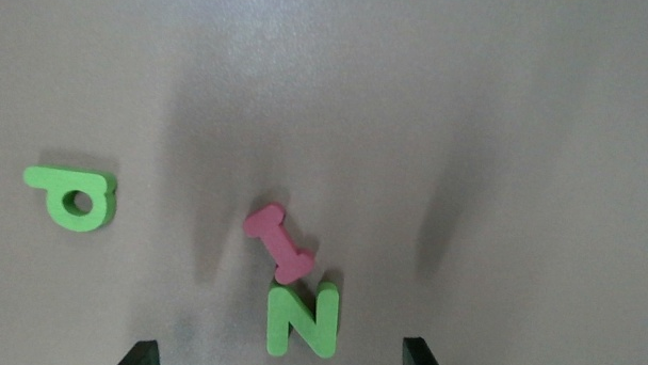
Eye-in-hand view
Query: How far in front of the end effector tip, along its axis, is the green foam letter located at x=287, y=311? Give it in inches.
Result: 0.3
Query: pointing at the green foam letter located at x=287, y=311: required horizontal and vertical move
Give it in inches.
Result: right by 0.1 / up by 0.4
